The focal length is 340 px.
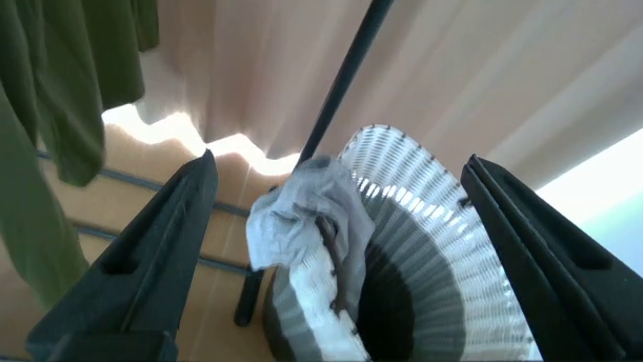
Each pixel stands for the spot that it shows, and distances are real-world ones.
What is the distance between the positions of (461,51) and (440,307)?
19.60 inches

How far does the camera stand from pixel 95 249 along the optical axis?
0.69 m

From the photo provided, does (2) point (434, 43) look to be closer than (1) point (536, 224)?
No

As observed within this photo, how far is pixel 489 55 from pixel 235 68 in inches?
20.08

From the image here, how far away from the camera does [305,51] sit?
26.13 inches

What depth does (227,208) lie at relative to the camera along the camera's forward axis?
0.80 m

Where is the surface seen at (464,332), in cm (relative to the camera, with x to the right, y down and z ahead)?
(25.4, 26.8, 60.3)

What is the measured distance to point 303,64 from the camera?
69.1 cm

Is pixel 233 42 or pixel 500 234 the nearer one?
pixel 500 234

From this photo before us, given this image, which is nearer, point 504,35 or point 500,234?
point 500,234

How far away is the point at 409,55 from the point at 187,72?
46.1 cm

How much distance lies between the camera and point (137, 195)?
736 millimetres

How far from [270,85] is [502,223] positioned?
2.226ft

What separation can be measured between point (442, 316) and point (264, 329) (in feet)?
1.21

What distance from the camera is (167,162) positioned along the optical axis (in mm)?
792

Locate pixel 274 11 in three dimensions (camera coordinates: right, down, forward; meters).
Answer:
(-0.083, -0.298, 0.595)

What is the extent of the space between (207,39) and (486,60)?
0.55 m

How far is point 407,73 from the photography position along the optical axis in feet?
2.32

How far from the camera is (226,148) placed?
33.79 inches

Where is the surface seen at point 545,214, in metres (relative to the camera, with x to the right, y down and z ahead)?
(0.079, 0.012, 0.119)

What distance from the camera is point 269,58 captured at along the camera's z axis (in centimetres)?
68.4
